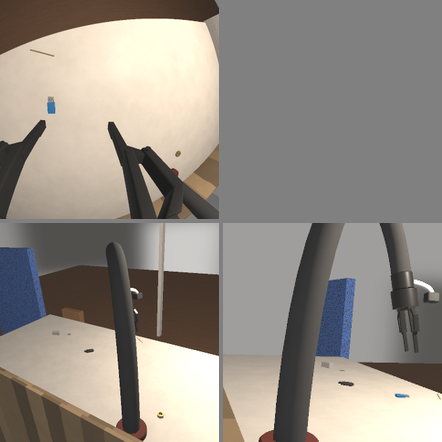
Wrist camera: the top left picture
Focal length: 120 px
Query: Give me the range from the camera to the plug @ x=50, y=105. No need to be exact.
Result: 0.23m
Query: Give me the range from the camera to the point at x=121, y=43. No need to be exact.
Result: 0.25m
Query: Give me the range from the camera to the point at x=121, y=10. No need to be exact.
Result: 0.84m
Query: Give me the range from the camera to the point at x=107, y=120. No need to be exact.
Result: 0.27m
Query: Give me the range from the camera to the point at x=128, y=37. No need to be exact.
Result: 0.26m
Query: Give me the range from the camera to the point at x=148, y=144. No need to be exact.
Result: 0.32m
